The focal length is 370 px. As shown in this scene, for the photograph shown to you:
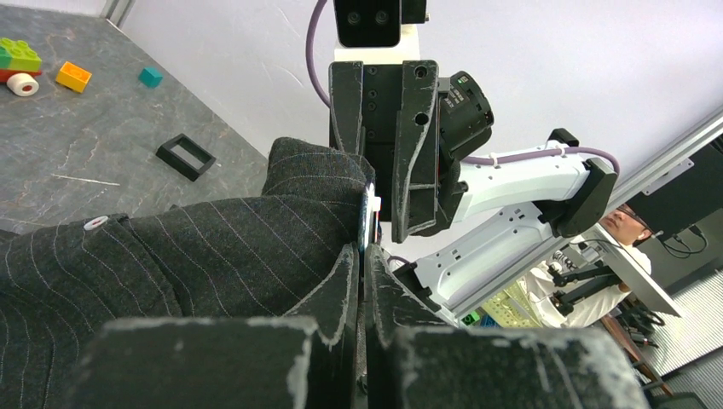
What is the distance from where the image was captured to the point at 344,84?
0.22 metres

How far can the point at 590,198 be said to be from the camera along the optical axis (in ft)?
1.47

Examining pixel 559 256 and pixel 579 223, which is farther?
pixel 559 256

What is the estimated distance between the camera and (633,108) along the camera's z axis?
27.93 inches

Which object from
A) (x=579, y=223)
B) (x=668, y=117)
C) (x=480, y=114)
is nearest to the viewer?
(x=480, y=114)

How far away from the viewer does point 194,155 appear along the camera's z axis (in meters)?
0.62

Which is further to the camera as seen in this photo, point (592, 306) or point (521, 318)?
point (592, 306)

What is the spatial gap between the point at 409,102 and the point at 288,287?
0.12m

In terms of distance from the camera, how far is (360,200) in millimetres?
159

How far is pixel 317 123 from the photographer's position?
795 millimetres

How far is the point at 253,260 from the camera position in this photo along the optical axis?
16.3 cm

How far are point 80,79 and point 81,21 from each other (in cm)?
23.2

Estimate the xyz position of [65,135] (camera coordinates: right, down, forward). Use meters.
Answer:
(-0.385, -0.089, 0.464)

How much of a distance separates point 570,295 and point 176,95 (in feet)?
4.67

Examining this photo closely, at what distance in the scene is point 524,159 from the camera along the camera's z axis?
423 mm

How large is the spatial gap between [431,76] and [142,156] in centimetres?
48.7

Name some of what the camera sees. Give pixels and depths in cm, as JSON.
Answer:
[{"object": "brooch", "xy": [369, 220], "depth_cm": 14.5}, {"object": "garment", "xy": [213, 256], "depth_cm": 16.3}]

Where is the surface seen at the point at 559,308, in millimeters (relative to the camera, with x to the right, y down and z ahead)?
(730, 392, 1389)
